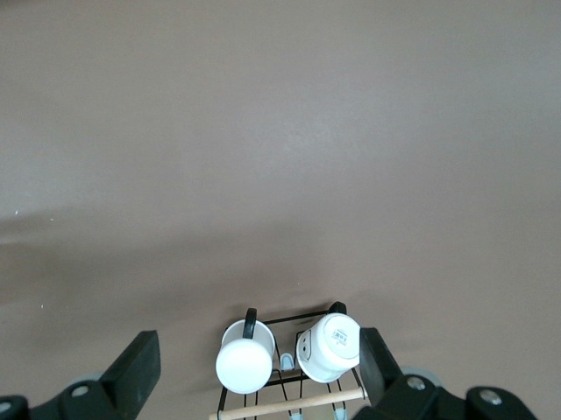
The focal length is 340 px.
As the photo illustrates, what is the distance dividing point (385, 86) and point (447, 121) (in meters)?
0.134

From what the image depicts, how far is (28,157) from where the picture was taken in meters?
0.613

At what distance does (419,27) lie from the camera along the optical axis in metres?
0.606

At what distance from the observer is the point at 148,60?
1.965 ft

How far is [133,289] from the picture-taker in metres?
0.648

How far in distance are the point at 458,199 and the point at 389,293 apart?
223mm

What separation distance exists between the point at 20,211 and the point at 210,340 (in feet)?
1.415

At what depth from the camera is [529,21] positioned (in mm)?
610

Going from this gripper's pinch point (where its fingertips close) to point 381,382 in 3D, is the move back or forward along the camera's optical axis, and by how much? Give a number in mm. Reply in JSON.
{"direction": "back", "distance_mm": 49}

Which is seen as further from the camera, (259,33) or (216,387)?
(216,387)

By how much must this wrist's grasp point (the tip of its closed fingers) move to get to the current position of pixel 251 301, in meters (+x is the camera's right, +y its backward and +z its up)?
(-0.050, -0.494, -0.115)

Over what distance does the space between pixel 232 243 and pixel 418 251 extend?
358 mm

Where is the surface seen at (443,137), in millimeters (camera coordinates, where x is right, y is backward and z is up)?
(300, -631, 138)

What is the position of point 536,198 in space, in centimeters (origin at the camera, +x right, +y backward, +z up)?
(49.0, -64.9, 2.6)

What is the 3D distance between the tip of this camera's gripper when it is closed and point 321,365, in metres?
0.421

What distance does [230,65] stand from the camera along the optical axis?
60.4 cm

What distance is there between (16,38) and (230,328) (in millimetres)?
631

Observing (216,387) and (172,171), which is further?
(216,387)

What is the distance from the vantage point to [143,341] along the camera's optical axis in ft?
0.445

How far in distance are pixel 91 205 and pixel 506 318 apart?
839 millimetres

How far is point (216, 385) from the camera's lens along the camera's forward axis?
0.678 m

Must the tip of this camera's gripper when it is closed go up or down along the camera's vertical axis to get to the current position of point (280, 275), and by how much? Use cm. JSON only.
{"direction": "down", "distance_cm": 6.3}

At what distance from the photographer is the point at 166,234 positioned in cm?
63.8

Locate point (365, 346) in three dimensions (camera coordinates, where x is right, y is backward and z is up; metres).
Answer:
(0.033, -0.135, -0.054)

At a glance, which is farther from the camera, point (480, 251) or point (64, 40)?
point (480, 251)
